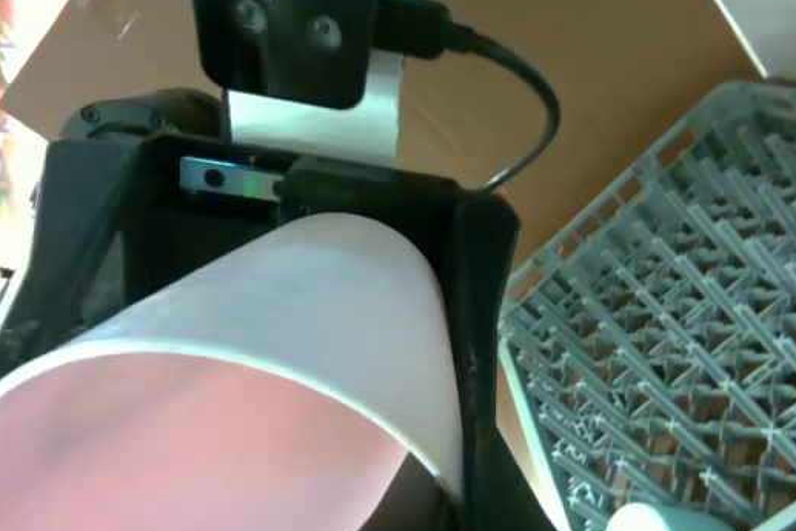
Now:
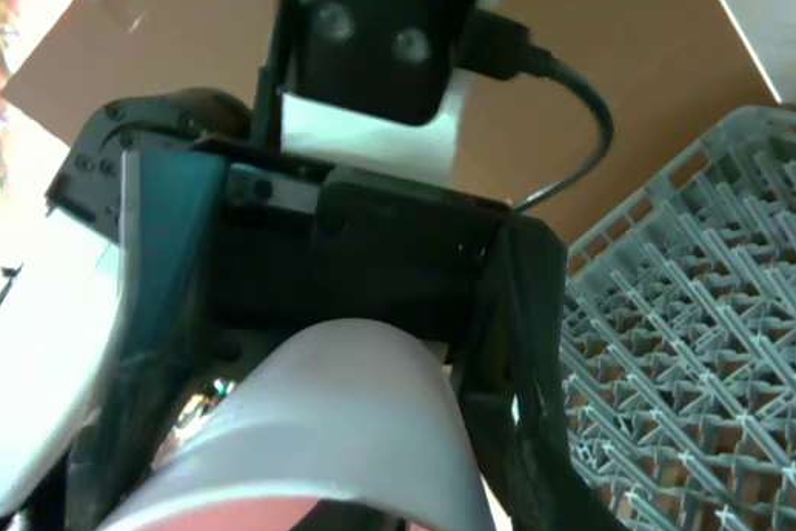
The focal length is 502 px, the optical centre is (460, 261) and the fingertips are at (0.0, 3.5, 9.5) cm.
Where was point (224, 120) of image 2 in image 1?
[196, 118]
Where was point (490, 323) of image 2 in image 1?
[454, 289]
